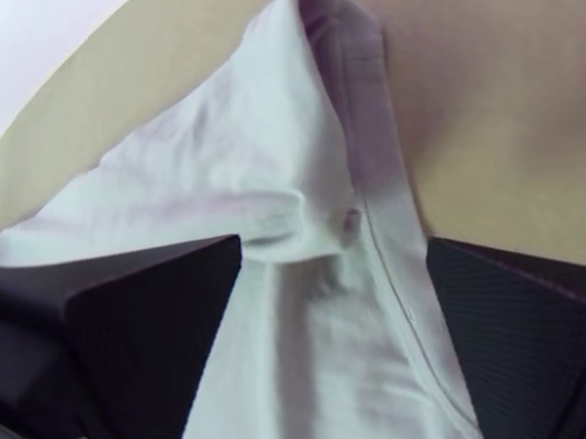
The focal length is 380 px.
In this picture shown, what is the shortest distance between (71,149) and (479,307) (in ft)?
1.139

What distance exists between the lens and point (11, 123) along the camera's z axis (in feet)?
1.457

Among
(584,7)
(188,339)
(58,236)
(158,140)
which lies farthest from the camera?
(58,236)

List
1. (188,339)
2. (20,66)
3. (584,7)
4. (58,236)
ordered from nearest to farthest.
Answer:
(188,339) → (584,7) → (58,236) → (20,66)

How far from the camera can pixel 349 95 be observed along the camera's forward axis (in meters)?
0.169

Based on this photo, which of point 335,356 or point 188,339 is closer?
point 188,339

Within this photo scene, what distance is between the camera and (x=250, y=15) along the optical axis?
0.685ft

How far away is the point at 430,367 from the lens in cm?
14.4

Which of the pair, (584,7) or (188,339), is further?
(584,7)

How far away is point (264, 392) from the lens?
18.4cm

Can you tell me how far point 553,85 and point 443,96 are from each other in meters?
0.049

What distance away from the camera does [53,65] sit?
1.206 ft

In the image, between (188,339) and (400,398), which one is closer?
(188,339)

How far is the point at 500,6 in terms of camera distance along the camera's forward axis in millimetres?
134

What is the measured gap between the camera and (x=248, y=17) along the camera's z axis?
8.27 inches

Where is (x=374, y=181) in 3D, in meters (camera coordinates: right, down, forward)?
(0.035, -0.016, 0.162)

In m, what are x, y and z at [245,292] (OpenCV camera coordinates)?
(-0.025, 0.038, 0.194)

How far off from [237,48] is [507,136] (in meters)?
0.150

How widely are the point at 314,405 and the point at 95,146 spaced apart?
255mm

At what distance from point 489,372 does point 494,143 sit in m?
0.096

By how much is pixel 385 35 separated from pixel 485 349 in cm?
14.7

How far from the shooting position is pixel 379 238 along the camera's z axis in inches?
6.29

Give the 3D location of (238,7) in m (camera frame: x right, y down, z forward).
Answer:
(-0.038, -0.133, 0.216)
